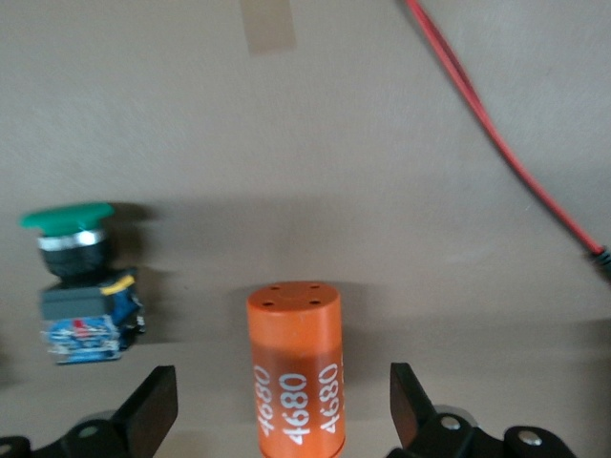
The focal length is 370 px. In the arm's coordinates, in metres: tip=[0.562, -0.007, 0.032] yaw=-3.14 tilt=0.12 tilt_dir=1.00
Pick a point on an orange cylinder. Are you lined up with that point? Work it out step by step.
Orange cylinder: at (297, 368)
Going straight down, the gripper lands at: (285, 372)
Gap right in the picture ≈ 0.006 m
Gap up in the picture ≈ 0.005 m
Picture right, in the arm's axes = (cos(yaw), sin(yaw)) = (cos(-3.14), sin(-3.14)) = (-1.000, -0.002)
Picture up, in the arm's axes = (-sin(yaw), cos(yaw)) = (0.002, -1.000)
Move = gap right × picture right + gap up × picture up = 0.006 × (-1.000, -0.002) + 0.005 × (0.002, -1.000) = (-0.006, -0.005) m
Target = tip + move = (0.562, -0.007) + (-0.006, -0.005) = (0.556, -0.012) m
Distance to move = √((-0.006)² + (-0.005)²) = 0.008 m
Lined up (within 0.02 m)? 0.008 < 0.02, so yes
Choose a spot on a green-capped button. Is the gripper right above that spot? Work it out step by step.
Green-capped button: at (79, 286)
Going straight down, the gripper lands at: (285, 372)
Gap right in the picture ≈ -0.101 m
Gap up in the picture ≈ 0.035 m
Picture right, in the arm's axes = (cos(yaw), sin(yaw)) = (cos(-3.14), sin(-3.14)) = (-1.000, -0.002)
Picture up, in the arm's axes = (-sin(yaw), cos(yaw)) = (0.002, -1.000)
Move = gap right × picture right + gap up × picture up = -0.101 × (-1.000, -0.002) + 0.035 × (0.002, -1.000) = (0.101, -0.035) m
Target = tip + move = (0.562, -0.007) + (0.101, -0.035) = (0.663, -0.042) m
Distance to move = √(0.101² + (-0.035)²) = 0.107 m
Lined up (within 0.02 m)? 0.107 ≥ 0.02, so no
